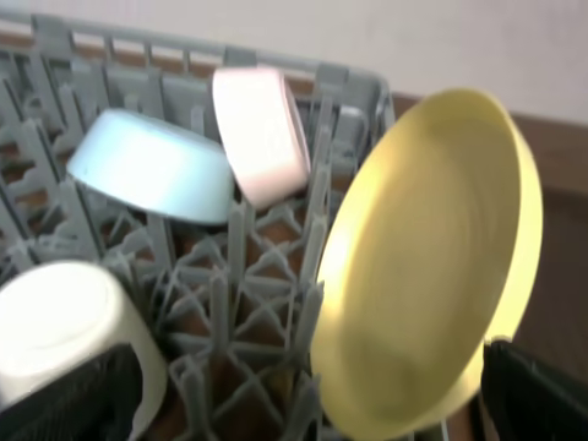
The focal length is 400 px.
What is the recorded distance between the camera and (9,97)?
0.350 meters

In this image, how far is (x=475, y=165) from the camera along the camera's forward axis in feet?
0.631

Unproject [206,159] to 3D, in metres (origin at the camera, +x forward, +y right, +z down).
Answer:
(0.267, -0.058, -0.040)

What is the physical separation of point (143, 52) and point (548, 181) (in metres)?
0.508

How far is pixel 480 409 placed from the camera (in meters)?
0.273

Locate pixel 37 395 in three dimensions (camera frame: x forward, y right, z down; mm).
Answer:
(68, -43, 29)

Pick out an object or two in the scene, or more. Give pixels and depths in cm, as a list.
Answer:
- cup [53,331]: 16.7 cm
- plate [428,256]: 21.7 cm

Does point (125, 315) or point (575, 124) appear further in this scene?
point (575, 124)

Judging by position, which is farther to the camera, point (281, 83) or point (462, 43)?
point (462, 43)

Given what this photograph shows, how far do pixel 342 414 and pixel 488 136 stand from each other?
0.507 feet

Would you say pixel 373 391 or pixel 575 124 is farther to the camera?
pixel 575 124

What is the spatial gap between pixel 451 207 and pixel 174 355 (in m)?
0.203

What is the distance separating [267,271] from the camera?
324mm

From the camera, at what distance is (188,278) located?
0.311 meters

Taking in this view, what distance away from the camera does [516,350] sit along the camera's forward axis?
82 millimetres

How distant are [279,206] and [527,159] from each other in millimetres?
244

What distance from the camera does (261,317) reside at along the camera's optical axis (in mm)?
288

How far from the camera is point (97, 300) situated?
18.0 cm
